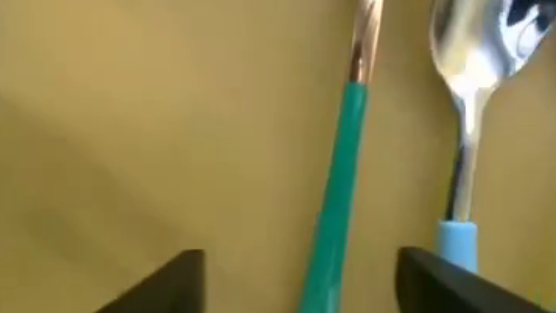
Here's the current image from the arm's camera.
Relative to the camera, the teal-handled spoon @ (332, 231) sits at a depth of 4.5 inches.
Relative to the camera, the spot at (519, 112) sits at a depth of 4.5 inches.
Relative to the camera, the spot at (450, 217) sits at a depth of 4.5 inches.
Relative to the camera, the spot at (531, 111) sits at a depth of 4.5 inches.
